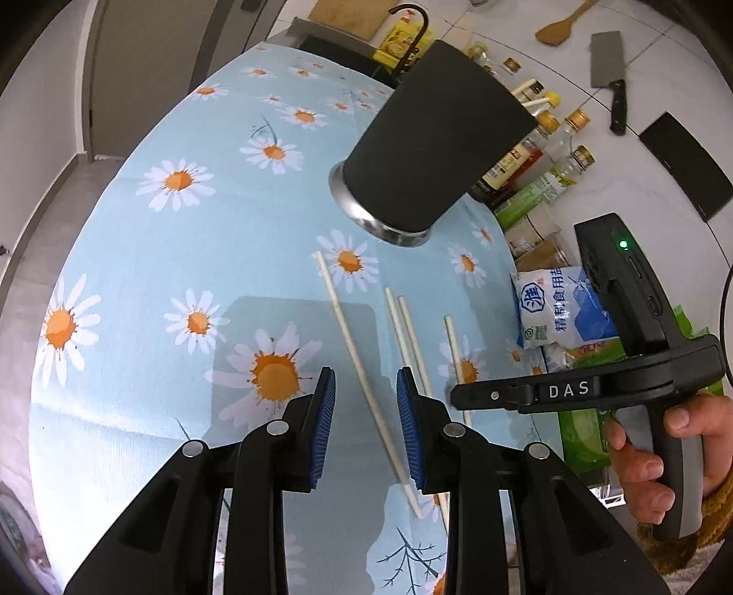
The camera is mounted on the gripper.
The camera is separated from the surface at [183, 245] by 14.6 centimetres.
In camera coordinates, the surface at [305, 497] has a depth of 12.0 centimetres.
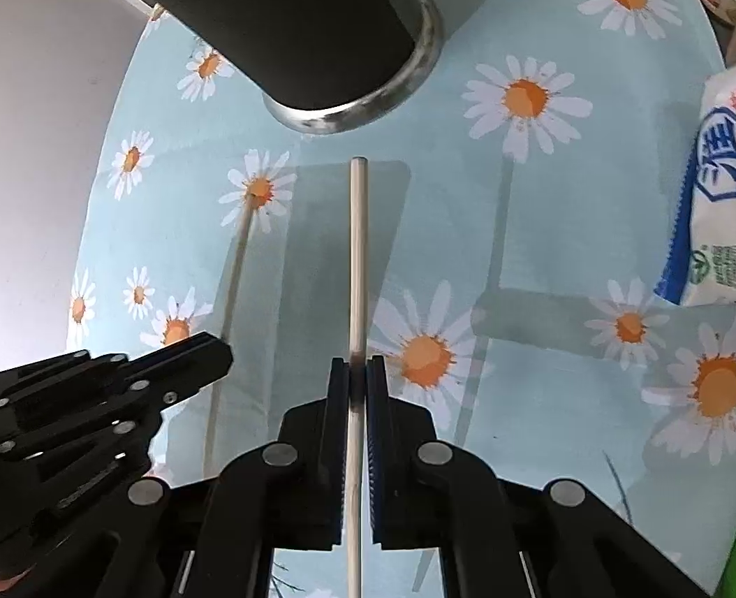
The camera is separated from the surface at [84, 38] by 107.4 centimetres.
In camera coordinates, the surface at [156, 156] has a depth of 28.2 centimetres.
